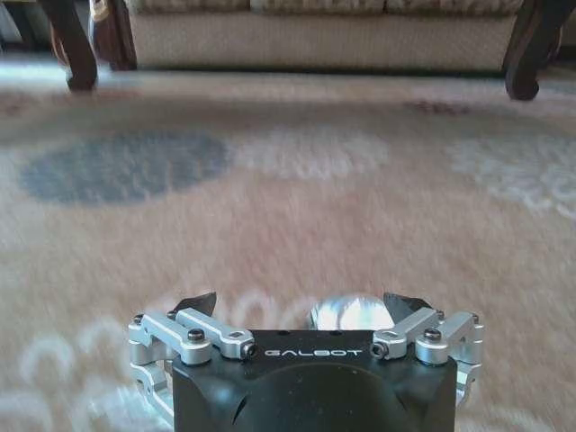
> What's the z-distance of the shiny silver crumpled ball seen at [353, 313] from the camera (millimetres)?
255 millimetres
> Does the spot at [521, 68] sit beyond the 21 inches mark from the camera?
yes
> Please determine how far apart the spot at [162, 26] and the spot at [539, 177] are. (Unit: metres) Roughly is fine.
1.54 metres
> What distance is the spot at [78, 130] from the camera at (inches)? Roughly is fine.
32 inches
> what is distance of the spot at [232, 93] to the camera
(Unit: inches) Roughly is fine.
49 inches
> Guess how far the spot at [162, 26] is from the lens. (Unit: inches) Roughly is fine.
60 inches
